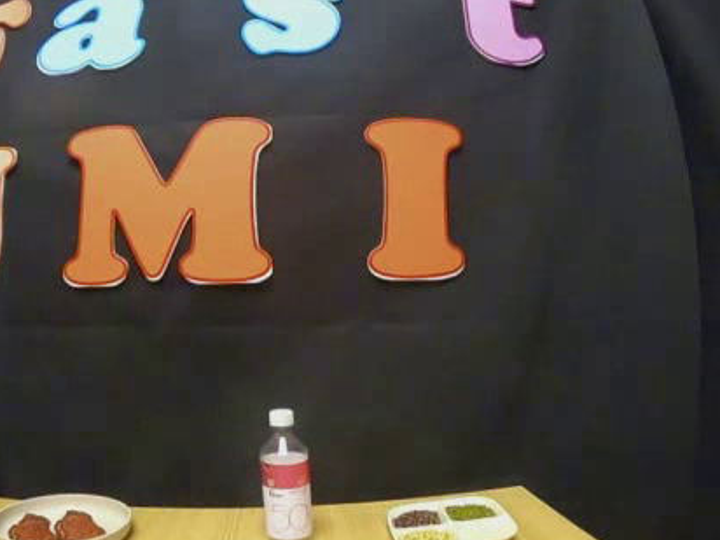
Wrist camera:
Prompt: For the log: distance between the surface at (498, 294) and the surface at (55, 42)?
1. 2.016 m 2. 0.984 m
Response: 2

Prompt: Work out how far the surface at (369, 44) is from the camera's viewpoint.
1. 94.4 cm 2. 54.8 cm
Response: 1

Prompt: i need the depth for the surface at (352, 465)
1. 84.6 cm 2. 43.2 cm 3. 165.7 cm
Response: 1

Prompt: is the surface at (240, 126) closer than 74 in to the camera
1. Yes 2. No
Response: 1

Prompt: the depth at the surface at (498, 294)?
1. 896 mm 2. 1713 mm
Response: 1

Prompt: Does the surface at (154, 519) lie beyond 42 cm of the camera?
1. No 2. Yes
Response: 2

